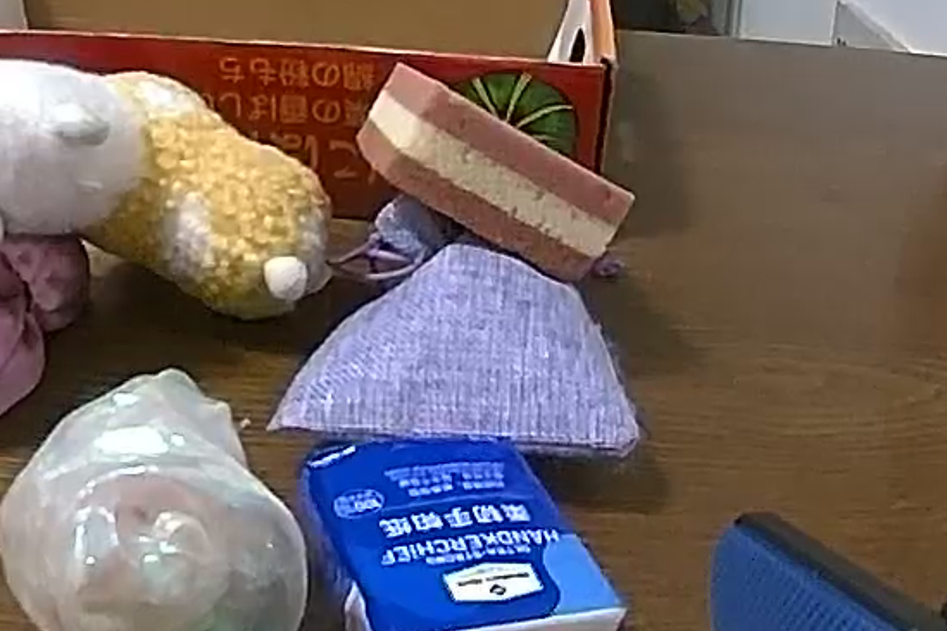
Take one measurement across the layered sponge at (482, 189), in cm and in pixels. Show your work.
Actual size ~ 3.3 cm
Opposite edges: (461, 226), (517, 130)
Size in the image = sqrt((517 - 461)**2 + (226 - 130)**2) = 111 px
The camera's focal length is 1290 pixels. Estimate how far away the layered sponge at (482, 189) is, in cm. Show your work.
Distance from the camera = focal length * actual size / size in the image = 1290 * 3.3 / 111 = 38.4 cm
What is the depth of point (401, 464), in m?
0.305
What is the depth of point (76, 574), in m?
0.242
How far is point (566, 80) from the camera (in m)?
0.466
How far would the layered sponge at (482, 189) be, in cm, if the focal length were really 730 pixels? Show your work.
Distance from the camera = focal length * actual size / size in the image = 730 * 3.3 / 111 = 21.7 cm
